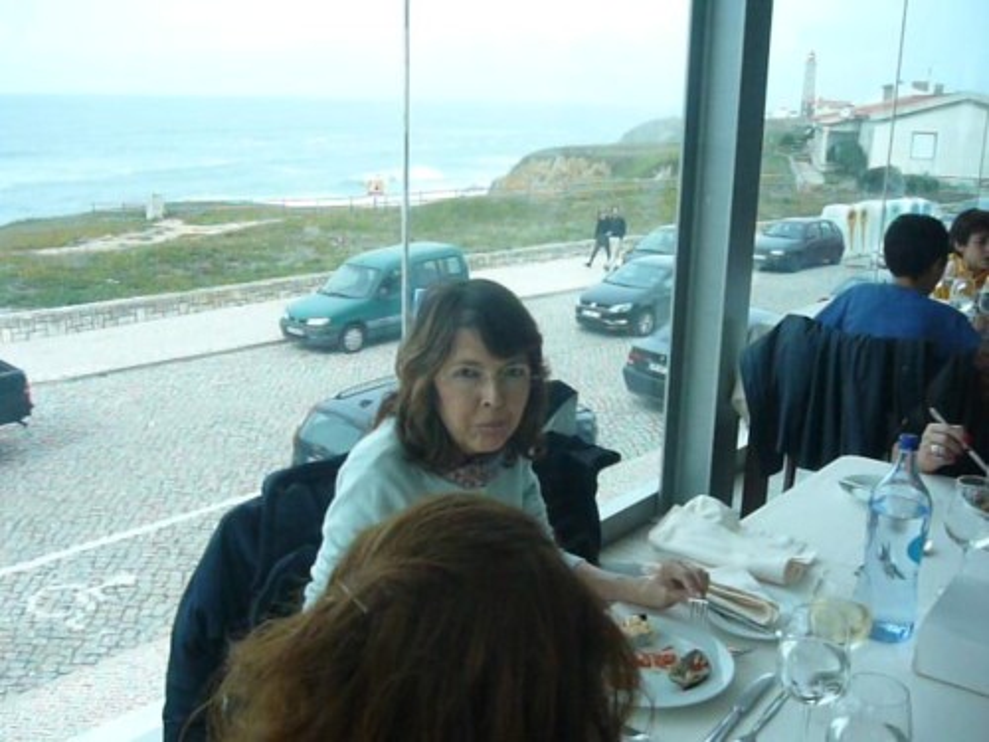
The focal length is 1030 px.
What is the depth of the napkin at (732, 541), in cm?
180.0
